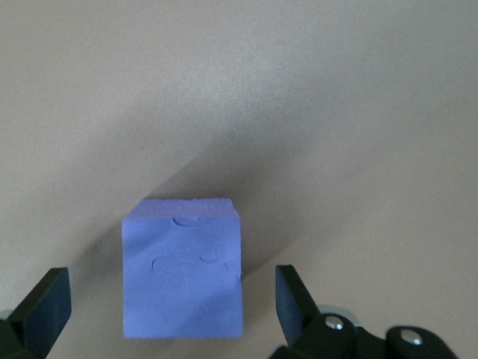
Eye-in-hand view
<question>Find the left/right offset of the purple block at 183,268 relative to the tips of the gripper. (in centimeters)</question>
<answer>Right by 0.4 centimeters</answer>
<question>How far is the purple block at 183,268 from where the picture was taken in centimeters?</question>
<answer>17.4 centimeters</answer>
